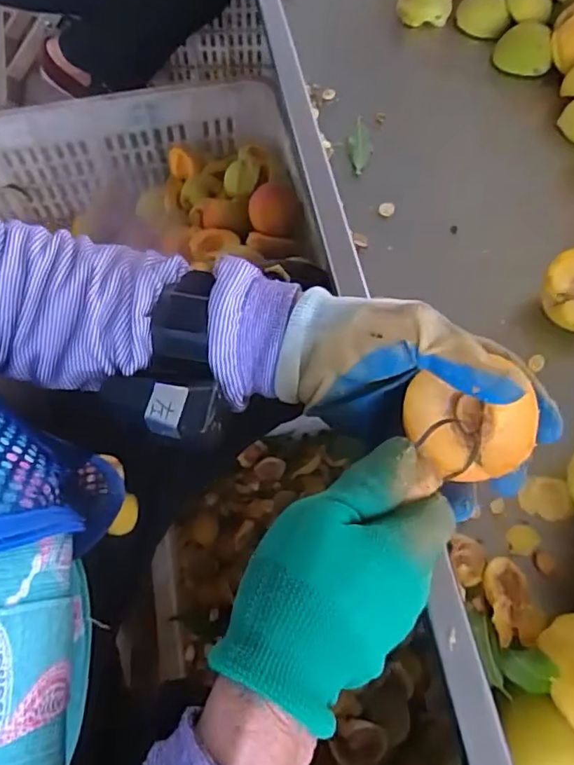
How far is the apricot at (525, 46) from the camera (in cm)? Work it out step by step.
Edge pixels: (491, 56), (551, 55)
Physical size ≈ 6.3 cm
Apparent size = √((551 − 491)² + (56 − 55)²) = 60 px
Focal length ≈ 560 px
Depth = focal length × physical size / apparent size = 560 × 6.3 / 60 = 58.8 cm
